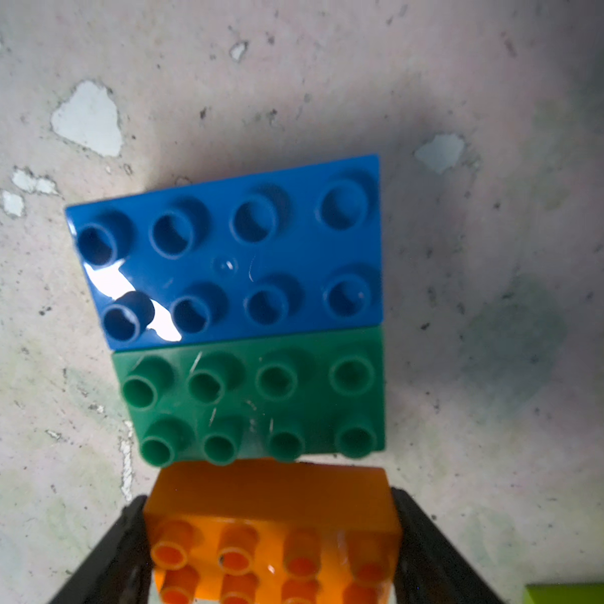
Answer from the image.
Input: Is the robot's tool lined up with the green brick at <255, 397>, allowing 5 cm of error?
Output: Yes.
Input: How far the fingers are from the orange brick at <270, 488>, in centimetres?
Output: 1.3
